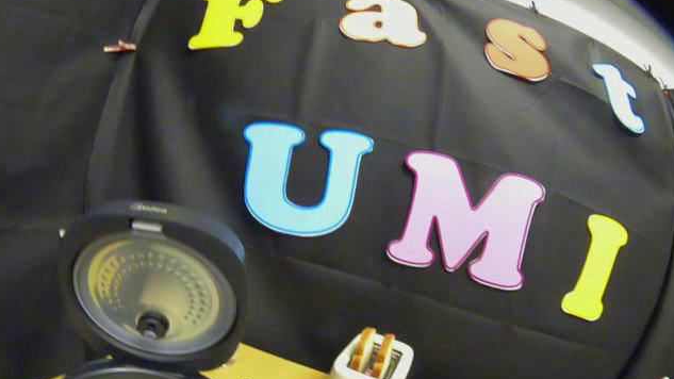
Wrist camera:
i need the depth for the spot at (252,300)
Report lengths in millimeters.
Roughly 821 mm from the viewpoint.
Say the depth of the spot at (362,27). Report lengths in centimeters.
Maybe 89.6 cm.
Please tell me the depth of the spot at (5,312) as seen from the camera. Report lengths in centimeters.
The depth is 53.2 cm.
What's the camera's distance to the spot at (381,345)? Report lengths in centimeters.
53.3 cm from the camera.
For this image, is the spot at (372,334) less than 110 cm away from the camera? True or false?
True.
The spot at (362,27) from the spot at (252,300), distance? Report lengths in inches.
36.7 in or so.
